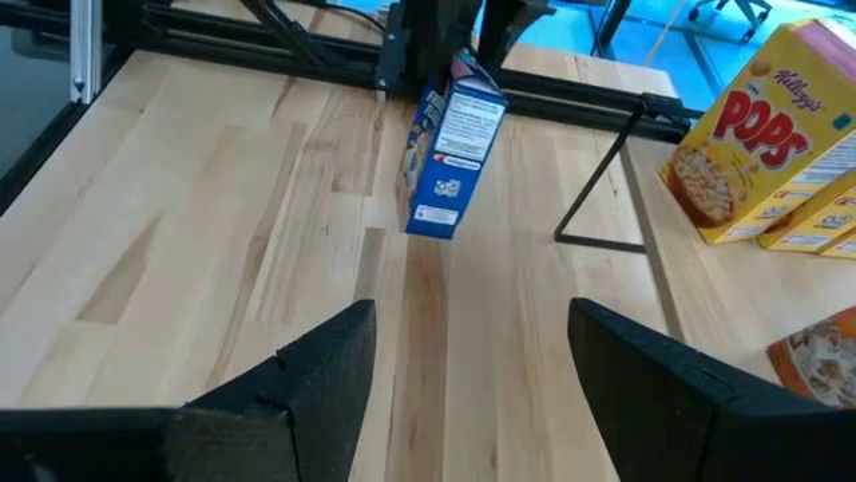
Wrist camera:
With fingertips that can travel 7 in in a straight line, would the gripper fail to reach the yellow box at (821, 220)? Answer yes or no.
yes
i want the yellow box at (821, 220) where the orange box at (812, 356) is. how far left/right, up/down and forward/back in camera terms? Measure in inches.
left 1.8, down 3.0 and back 1.8
